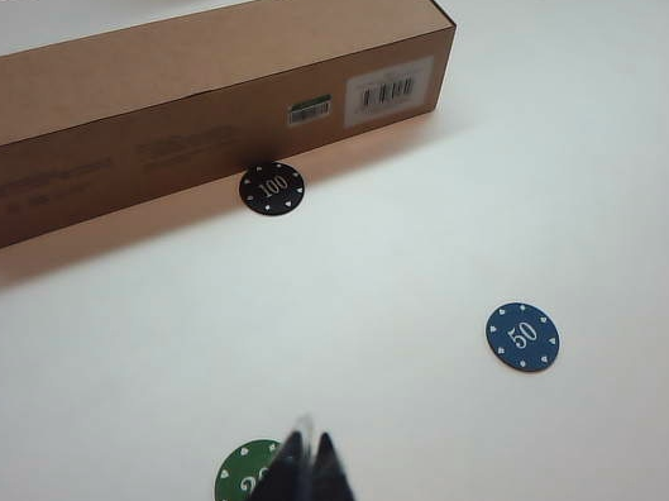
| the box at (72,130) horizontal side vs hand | Left. |
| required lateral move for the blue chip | Right. |
